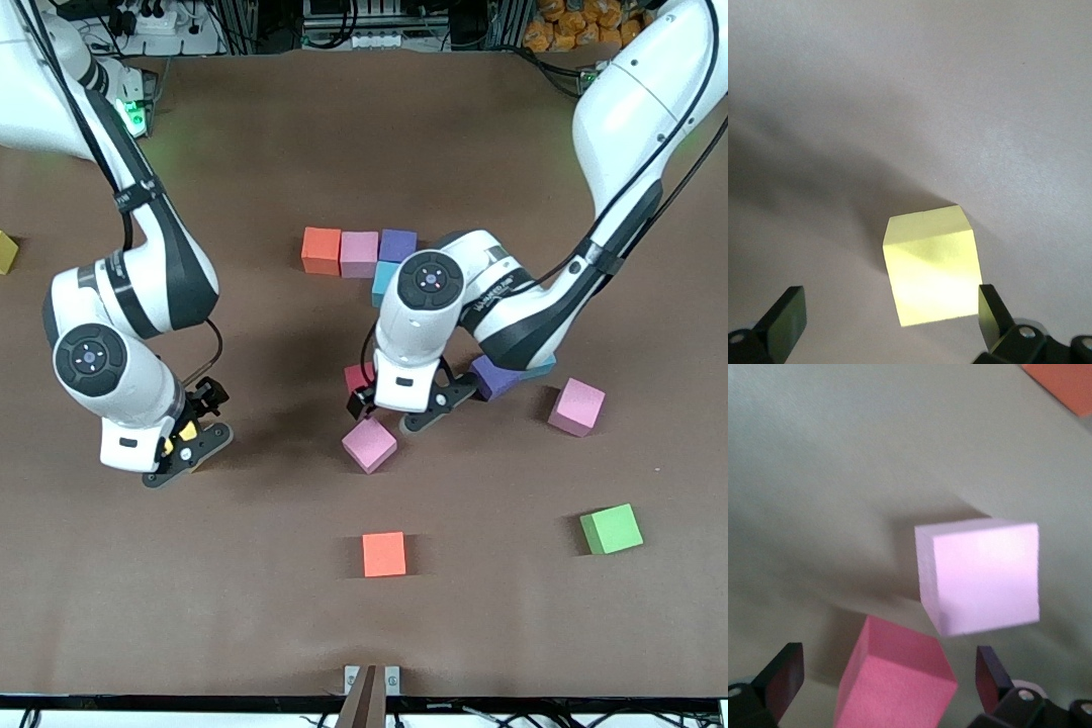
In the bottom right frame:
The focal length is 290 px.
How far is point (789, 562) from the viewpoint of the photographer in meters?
0.209

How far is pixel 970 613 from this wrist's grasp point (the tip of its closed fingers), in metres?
0.052

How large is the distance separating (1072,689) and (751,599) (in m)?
0.277

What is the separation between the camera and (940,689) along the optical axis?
0.567 feet

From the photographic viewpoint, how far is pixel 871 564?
217mm

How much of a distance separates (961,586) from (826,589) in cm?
10.4

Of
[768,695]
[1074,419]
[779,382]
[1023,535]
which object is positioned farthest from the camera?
[1074,419]

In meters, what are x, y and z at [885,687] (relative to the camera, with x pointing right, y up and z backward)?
(-0.014, -0.082, -0.168)

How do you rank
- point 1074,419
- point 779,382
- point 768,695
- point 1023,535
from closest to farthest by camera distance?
1. point 768,695
2. point 1023,535
3. point 779,382
4. point 1074,419

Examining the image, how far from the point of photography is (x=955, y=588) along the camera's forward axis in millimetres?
163

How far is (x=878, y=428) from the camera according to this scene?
0.204 metres

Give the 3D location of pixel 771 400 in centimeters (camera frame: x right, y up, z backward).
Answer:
(-9.1, 9.5, -19.2)

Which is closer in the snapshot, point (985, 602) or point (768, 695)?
point (768, 695)

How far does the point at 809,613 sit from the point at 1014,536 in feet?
0.503

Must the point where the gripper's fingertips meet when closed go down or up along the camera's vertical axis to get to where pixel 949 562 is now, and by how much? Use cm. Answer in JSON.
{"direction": "up", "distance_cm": 5.5}

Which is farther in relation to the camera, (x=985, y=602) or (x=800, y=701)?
(x=800, y=701)

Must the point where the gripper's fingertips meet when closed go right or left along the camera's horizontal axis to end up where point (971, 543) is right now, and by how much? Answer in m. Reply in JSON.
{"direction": "right", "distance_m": 0.044}

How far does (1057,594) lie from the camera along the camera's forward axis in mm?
241

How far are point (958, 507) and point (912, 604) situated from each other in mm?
81

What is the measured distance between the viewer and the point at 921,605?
22.7 cm

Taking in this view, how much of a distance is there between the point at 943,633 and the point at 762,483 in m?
0.154

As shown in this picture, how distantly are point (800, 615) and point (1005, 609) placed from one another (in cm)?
14.5

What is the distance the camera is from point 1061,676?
25.4 cm

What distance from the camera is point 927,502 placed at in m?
0.216

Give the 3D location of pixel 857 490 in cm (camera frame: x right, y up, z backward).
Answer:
(-3.7, 3.9, -20.8)

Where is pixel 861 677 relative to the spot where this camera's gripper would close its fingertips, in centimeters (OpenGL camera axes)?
(-1.7, -1.1, -0.2)

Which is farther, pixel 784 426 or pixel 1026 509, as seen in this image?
pixel 1026 509
